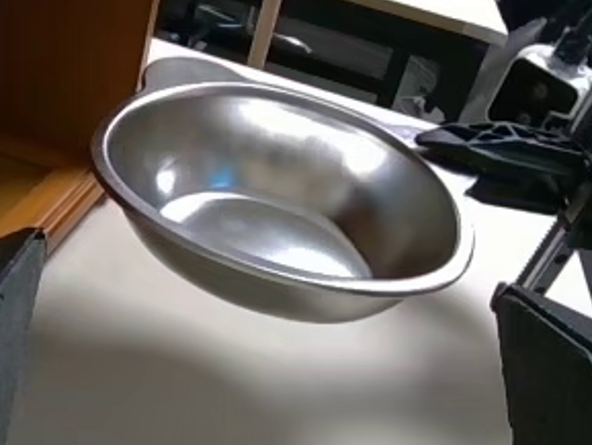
<question>how far apart point (400, 150) and point (435, 279)
1: 5.1 centimeters
2: 8.9 centimeters
3: 15.6 centimeters
4: 27.4 centimeters</question>
<answer>2</answer>
<question>So how far is point (435, 185) from point (224, 398)?
1: 19.5 centimeters
2: 7.9 centimeters
3: 12.4 centimeters</question>
<answer>3</answer>
<question>How far do you reckon point (193, 402) is from point (236, 277)?
1: 2.5 centimeters
2: 8.0 centimeters
3: 14.2 centimeters
4: 4.5 centimeters</question>
<answer>2</answer>
<question>Can you tell how far point (193, 402) is from the camera?
1: 32.4 centimeters
2: 51.0 centimeters
3: 80.2 centimeters
4: 126.3 centimeters</question>
<answer>1</answer>
<question>Who is nearer to the camera, point (173, 333) or point (435, 279)?
1: point (173, 333)
2: point (435, 279)</question>
<answer>2</answer>
<question>Compute the depth of point (400, 150) in camera coordinates.
1: 35.8 centimeters
2: 203.0 centimeters
3: 113.9 centimeters
4: 63.9 centimeters</question>
<answer>1</answer>
